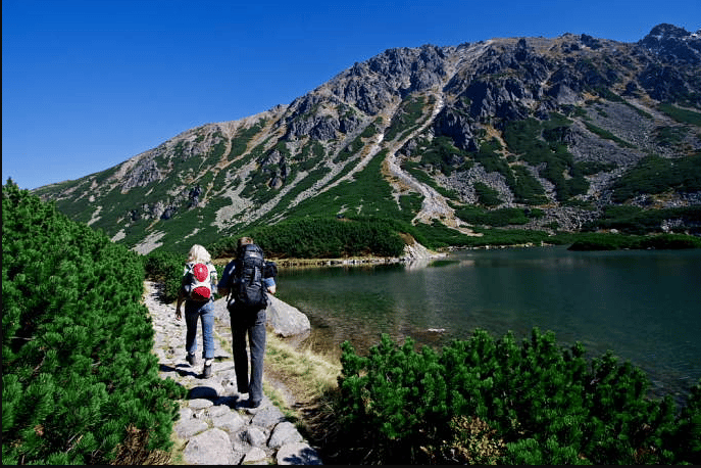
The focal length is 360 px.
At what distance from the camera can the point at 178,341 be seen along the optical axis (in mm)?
12273

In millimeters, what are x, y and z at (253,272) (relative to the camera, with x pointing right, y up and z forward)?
(-1827, -721, 6703)

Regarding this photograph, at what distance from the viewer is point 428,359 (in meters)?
6.15

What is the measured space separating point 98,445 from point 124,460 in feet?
3.07

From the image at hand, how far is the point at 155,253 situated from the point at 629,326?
4105 centimetres

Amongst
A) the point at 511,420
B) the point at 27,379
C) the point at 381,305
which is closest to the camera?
the point at 27,379

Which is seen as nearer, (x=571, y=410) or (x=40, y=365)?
(x=40, y=365)

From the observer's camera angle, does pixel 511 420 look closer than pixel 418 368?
Yes

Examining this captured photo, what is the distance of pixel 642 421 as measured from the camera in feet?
14.9

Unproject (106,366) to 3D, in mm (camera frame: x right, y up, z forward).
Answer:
(-3184, -1725, 4645)

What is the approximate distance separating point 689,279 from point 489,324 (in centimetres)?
2997

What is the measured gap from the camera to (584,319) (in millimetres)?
22156

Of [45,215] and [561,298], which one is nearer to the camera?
[45,215]

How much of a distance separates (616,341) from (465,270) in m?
35.9

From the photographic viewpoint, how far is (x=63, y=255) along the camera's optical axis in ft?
16.9

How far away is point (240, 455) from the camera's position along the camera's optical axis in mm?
5508

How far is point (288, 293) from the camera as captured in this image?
37.3 meters

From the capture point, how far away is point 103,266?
284 inches

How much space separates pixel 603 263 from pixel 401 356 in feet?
208

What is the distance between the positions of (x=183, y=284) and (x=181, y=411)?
3.12 m

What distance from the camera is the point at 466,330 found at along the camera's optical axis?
2034 centimetres

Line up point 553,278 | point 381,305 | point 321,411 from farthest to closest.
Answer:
point 553,278, point 381,305, point 321,411

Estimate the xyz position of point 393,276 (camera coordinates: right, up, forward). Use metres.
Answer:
(6.08, -6.01, 50.50)
